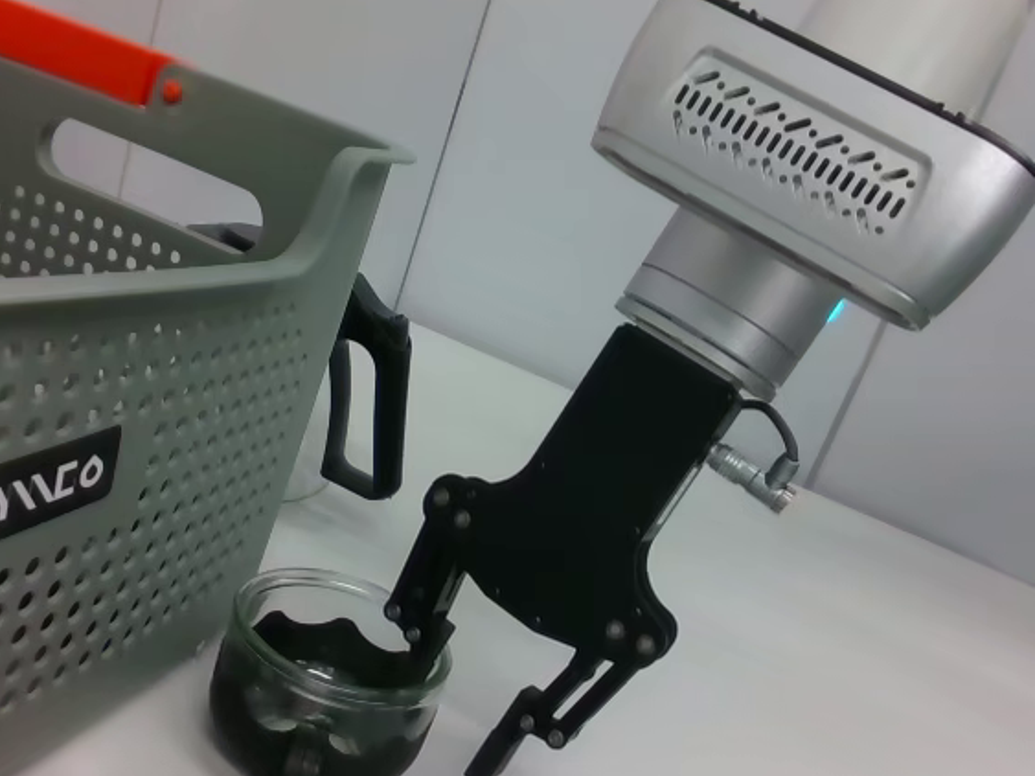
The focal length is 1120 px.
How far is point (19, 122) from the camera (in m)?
0.48
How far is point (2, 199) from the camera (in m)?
0.49
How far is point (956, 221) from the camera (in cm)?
27.3
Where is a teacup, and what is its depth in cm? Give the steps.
Pixel: (328, 690)
Edges: (215, 670), (424, 735)
Span in the image = sqrt((424 - 215)^2 + (735 - 670)^2) = 219 px
Physical span ≈ 7.2 cm
Depth = focal length * physical span / span in the image = 1120 * 7.2 / 219 = 36.8 cm
